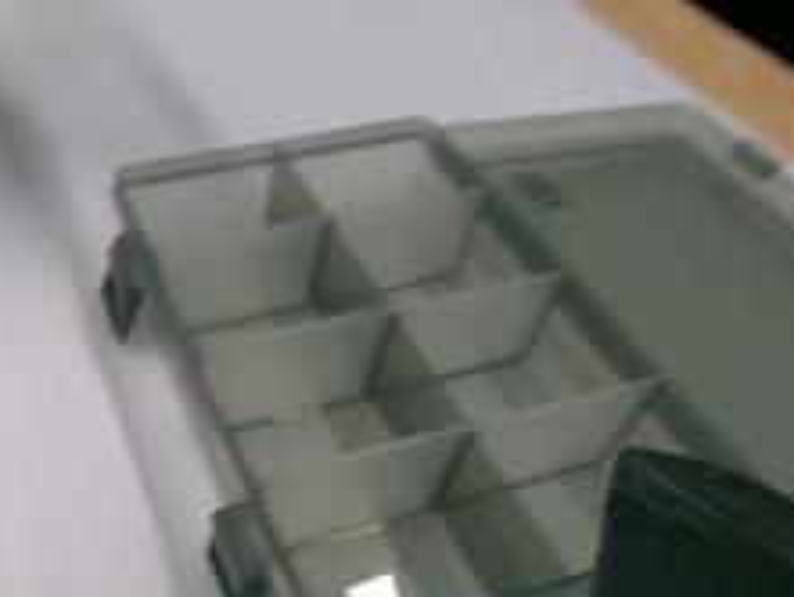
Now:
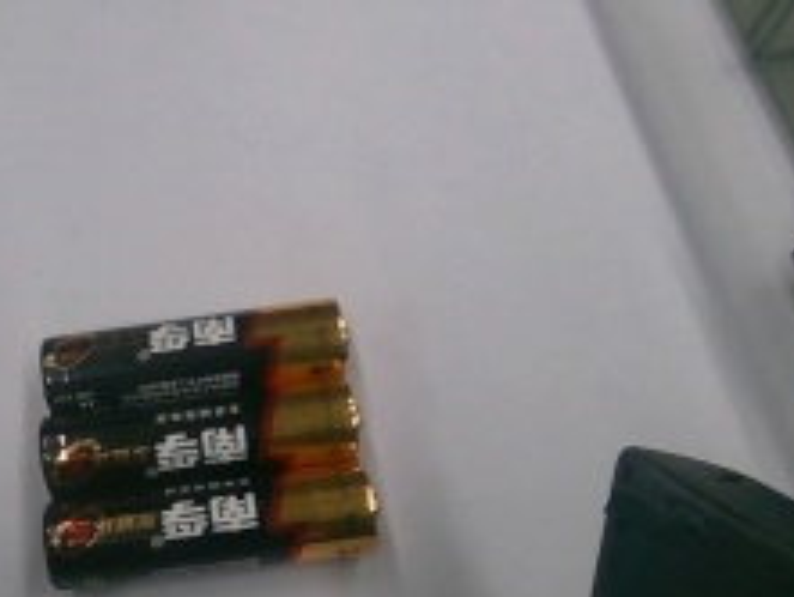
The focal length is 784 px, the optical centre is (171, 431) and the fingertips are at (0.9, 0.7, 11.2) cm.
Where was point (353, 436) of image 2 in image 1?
out of view
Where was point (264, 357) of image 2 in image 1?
out of view
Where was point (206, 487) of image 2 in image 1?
out of view
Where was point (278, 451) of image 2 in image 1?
out of view
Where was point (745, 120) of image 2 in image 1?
[196, 470]
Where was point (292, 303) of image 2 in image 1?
out of view
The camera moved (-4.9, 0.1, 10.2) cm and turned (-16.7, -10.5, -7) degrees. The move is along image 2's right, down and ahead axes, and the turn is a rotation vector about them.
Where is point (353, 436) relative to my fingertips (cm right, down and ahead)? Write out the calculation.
In image 1: out of view, so can't triangulate
Estimated depth ≈ 11.9 cm
Right of the camera = (x - centre x) × depth / focal length = (353 - 171) × 11.9 / 784 = 2.8 cm
Down from the camera = (y - centre y) × depth / focal length = (436 - 431) × 11.9 / 784 = 0.1 cm
Offset = (right, down, depth) - fingertips = (2.8, 0.1, 11.9) - (0.9, 0.7, 11.2) = (1.9, -0.6, 0.7) cm
Between the fingers? maybe
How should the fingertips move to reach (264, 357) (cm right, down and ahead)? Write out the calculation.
In image 1: out of view, so can't triangulate
Estimated depth ≈ 12.3 cm
Right of the camera = (x - centre x) × depth / focal length = (264 - 171) × 12.3 / 784 = 1.5 cm
Down from the camera = (y - centre y) × depth / focal length = (357 - 431) × 12.3 / 784 = -1.2 cm
Offset = (right, down, depth) - fingertips = (1.5, -1.2, 12.3) - (0.9, 0.7, 11.2) = (0.6, -1.9, 1.1) cm
Between the fingers? no
